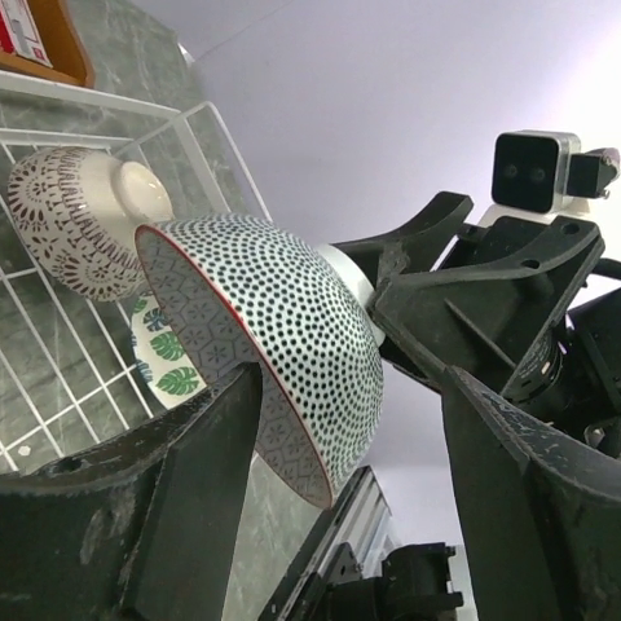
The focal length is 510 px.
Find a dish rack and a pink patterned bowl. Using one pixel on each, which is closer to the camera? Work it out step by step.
Dish rack: pixel (36, 355), depth ≈ 34.3 cm
Pink patterned bowl: pixel (246, 294), depth ≈ 13.2 cm
Comparison: 13.2 < 34.3
Answer: pink patterned bowl
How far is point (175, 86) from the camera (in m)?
0.697
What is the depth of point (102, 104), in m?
0.350
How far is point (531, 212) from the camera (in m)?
0.287
